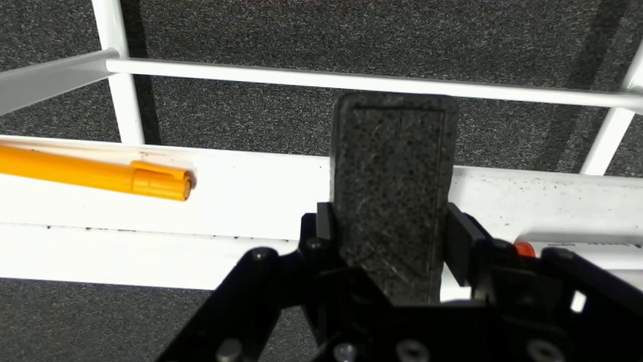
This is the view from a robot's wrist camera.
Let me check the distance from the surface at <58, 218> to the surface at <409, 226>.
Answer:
Estimated: 23 cm.
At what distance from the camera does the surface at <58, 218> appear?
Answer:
It's about 23 cm away.
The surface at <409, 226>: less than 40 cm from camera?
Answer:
Yes
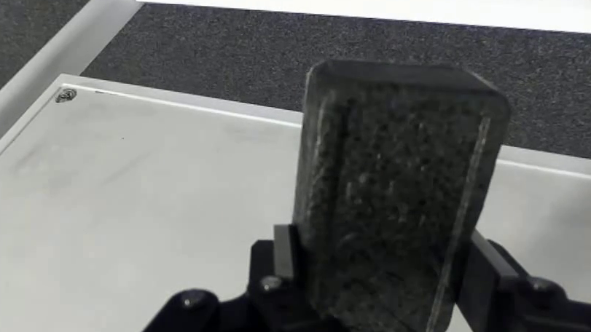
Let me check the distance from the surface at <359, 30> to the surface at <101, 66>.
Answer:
Estimated: 139 cm.
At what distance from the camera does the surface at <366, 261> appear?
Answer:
It's about 15 cm away.
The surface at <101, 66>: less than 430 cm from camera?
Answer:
Yes
